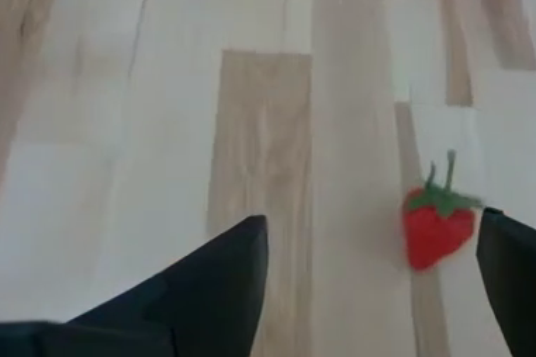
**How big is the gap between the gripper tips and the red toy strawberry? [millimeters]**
83

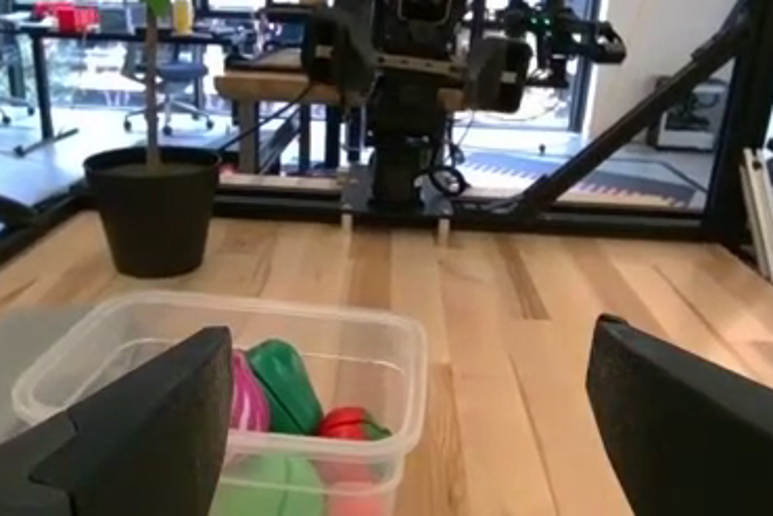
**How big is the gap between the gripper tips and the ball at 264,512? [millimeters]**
198

